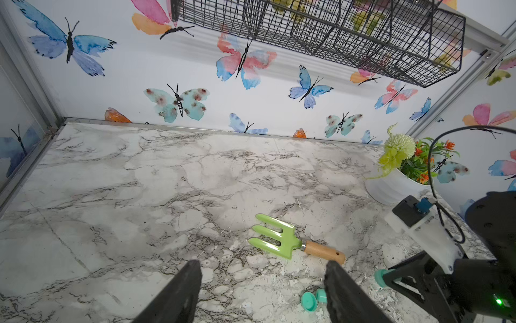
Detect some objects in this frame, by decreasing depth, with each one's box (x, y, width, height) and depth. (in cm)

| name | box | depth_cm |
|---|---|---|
| artificial flower bouquet | [378, 125, 82, 60] | 41.4 |
| green garden hand fork | [248, 214, 97, 50] | 36.7 |
| small teal plastic cup | [301, 292, 16, 20] | 30.8 |

